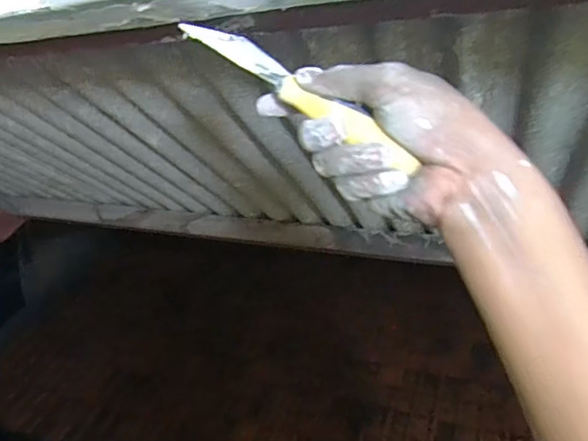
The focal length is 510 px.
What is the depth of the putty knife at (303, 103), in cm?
33.2
